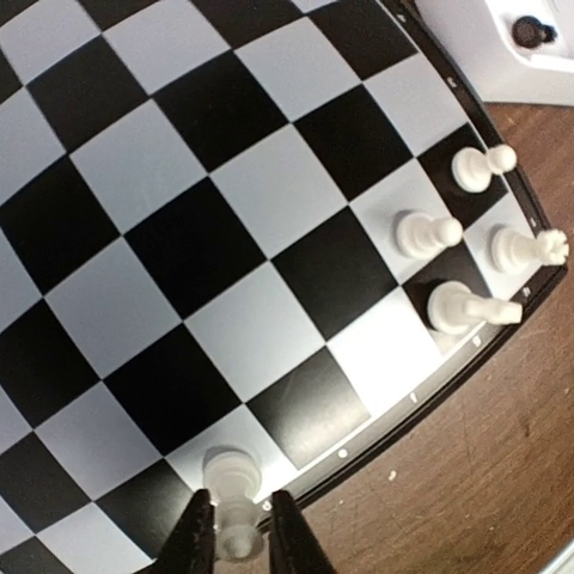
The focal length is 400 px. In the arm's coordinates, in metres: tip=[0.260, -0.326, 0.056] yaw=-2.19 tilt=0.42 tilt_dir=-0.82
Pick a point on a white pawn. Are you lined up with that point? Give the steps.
White pawn: pixel (474, 166)
Going straight down, the gripper lands at: (244, 508)
Offset right in the image ≈ 0.082 m
Offset up in the image ≈ 0.099 m
Image right, in the arm's axes = (cos(yaw), sin(yaw)) = (cos(-2.19), sin(-2.19)) = (-0.580, -0.814)
Image up, in the arm's axes = (-sin(yaw), cos(yaw)) = (0.814, -0.580)
Move = offset right × image right + offset up × image up = 0.082 × (-0.580, -0.814) + 0.099 × (0.814, -0.580) = (0.033, -0.124) m
Target = tip + move = (0.260, -0.326) + (0.033, -0.124) = (0.293, -0.450) m
Distance to move = √(0.033² + (-0.124)²) = 0.128 m
Lined up (within 0.02 m)? 0.128 ≥ 0.02, so no
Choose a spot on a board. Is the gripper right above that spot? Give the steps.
Board: pixel (126, 269)
Going straight down, the gripper lands at: (244, 508)
Offset right in the image ≈ -0.034 m
Offset up in the image ≈ 0.061 m
Image right, in the arm's axes = (cos(yaw), sin(yaw)) = (cos(-2.19), sin(-2.19)) = (-0.580, -0.814)
Image up, in the arm's axes = (-sin(yaw), cos(yaw)) = (0.814, -0.580)
Move = offset right × image right + offset up × image up = -0.034 × (-0.580, -0.814) + 0.061 × (0.814, -0.580) = (0.069, -0.008) m
Target = tip + move = (0.260, -0.326) + (0.069, -0.008) = (0.329, -0.334) m
Distance to move = √(0.069² + (-0.008)²) = 0.069 m
Lined up (within 0.02 m)? 0.069 ≥ 0.02, so no
